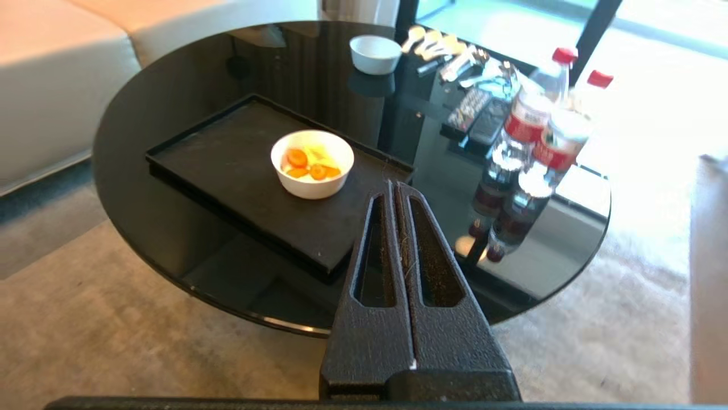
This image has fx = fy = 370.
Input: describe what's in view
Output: A black gripper points toward a round dark table holding a tray with a white bowl of orange and yellow pieces, another bowl, two bottles with red caps, and assorted utensils, with a light sofa behind.
Input: distance from camera to the tray at column 227, row 164? Use millimeters.
Output: About 566 mm.
Input: whats closer to the camera pixel column 624, row 382 or the dish at column 312, row 164
Output: The dish at column 312, row 164.
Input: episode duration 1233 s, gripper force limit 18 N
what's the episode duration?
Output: The episode duration is 1233 s.
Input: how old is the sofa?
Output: Can't tell from a photo.
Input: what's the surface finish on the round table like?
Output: It's glossy black and reflects the things sitting on it.
